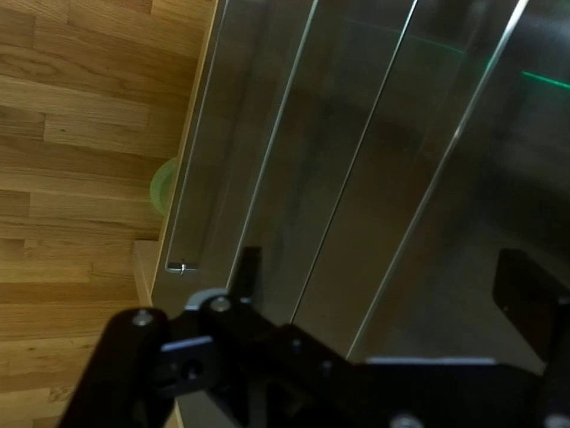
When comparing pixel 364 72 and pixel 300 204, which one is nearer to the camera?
pixel 364 72

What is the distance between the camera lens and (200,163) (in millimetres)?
620

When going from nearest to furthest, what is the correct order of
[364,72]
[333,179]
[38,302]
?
[364,72] < [333,179] < [38,302]

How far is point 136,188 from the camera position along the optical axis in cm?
99.7

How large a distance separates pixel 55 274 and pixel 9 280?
0.090m

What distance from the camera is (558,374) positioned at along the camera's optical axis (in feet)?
0.265

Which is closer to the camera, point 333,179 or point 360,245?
point 360,245

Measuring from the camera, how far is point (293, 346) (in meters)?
0.091

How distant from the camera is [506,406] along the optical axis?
3.23 inches

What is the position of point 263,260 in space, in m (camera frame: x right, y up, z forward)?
(-0.022, -0.049, 0.460)

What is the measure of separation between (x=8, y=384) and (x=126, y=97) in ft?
2.587

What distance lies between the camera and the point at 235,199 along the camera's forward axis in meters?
0.538

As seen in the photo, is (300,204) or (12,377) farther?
(12,377)

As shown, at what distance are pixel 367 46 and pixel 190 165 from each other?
35.2 centimetres

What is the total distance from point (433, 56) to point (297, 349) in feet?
0.786

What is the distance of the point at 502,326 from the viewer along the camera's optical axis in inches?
8.65

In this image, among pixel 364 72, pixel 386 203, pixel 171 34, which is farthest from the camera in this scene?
pixel 171 34

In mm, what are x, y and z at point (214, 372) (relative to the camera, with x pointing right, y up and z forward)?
(-19, -42, 117)

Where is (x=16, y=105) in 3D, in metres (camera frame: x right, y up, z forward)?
(-0.498, 0.202, 0.824)

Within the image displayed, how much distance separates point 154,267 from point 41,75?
0.429 meters

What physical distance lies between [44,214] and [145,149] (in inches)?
9.93

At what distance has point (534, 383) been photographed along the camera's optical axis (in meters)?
0.084

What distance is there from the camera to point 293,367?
3.32 inches
